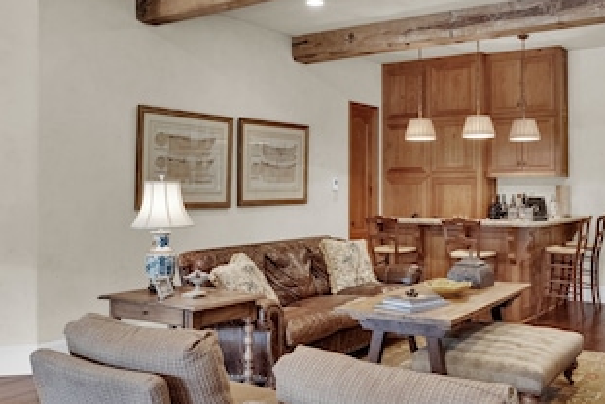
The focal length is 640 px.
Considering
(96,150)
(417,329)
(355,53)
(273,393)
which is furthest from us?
(355,53)

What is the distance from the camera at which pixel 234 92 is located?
20.3 ft

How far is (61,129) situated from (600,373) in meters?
4.20

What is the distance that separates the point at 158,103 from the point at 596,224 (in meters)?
4.68

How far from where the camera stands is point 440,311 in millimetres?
3690

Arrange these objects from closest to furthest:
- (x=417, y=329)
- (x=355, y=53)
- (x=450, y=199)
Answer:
(x=417, y=329), (x=355, y=53), (x=450, y=199)

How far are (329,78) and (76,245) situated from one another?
3.58m

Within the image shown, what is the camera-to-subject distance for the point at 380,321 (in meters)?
3.74

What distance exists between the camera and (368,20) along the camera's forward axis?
20.3 feet

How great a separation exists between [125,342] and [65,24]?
11.1 ft

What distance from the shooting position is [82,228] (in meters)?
5.02

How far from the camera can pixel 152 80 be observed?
17.9 ft

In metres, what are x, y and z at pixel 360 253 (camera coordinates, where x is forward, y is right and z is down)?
(5.57, 0.52, 0.44)

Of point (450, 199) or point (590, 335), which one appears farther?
point (450, 199)

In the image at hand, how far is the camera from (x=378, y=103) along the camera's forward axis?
27.0ft

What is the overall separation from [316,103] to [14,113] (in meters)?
3.32

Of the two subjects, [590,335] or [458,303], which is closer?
[458,303]

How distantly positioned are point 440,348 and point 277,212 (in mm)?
3350

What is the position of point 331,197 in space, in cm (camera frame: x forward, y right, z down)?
(741, 36, -6)

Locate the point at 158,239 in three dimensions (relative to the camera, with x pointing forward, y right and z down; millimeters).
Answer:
(3891, -830, 218)

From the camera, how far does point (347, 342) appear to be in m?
4.79

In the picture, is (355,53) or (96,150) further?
(355,53)

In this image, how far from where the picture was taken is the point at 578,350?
3848 mm
